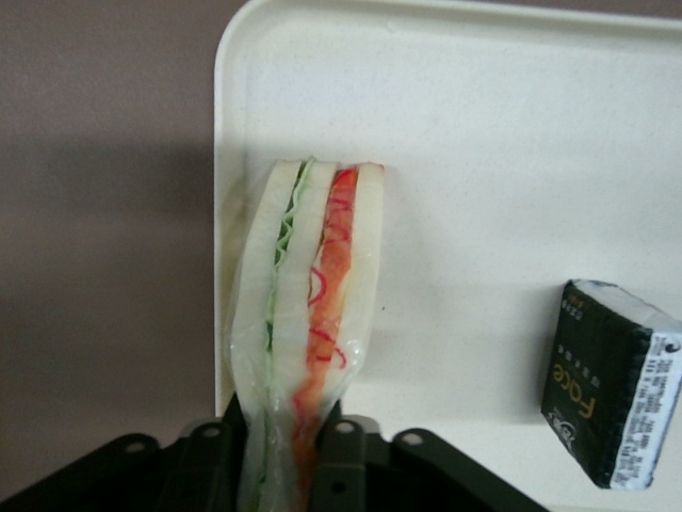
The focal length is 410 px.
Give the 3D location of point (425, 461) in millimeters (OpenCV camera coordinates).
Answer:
(20, 49, 101)

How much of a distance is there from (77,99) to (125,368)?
0.435ft

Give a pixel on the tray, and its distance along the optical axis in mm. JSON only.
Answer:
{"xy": [512, 161], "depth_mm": 185}

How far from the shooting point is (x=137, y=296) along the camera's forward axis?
206mm

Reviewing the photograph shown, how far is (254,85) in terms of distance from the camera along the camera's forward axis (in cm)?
17.7

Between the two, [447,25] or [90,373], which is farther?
[90,373]

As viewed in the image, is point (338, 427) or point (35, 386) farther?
point (35, 386)

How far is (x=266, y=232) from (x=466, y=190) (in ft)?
0.313

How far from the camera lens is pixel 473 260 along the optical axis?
0.197m

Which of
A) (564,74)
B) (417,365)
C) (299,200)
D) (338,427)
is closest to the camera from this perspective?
(338,427)

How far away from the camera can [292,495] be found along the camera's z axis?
0.115m

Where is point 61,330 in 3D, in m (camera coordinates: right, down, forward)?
(-0.145, 0.035, 0.211)

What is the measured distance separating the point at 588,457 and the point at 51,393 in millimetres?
265

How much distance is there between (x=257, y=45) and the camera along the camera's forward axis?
0.566ft

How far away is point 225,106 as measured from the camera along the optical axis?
17.9 centimetres

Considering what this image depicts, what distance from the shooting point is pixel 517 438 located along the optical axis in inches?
8.84

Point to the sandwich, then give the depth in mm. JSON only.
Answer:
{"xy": [309, 278], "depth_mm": 137}

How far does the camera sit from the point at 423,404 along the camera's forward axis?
0.719 feet

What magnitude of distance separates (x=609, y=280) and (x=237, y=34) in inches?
8.02
